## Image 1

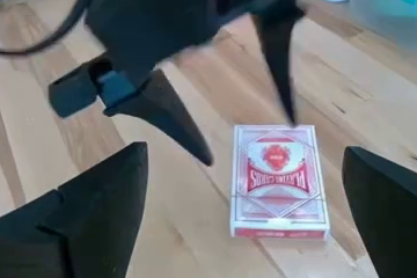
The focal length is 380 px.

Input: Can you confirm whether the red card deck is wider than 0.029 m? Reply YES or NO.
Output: YES
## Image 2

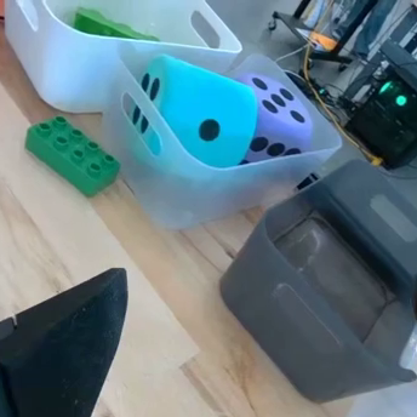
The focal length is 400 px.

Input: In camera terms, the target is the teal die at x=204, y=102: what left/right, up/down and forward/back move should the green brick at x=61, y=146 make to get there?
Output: Right by 0.105 m, then up by 0.031 m, then back by 0.003 m
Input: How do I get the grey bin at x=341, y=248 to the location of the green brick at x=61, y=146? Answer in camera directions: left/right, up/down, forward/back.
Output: Left by 0.240 m, then up by 0.084 m, then back by 0.128 m
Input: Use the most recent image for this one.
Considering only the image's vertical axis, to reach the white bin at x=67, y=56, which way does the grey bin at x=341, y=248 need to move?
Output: Up
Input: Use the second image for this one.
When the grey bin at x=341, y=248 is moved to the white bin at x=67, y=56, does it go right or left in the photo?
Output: Left
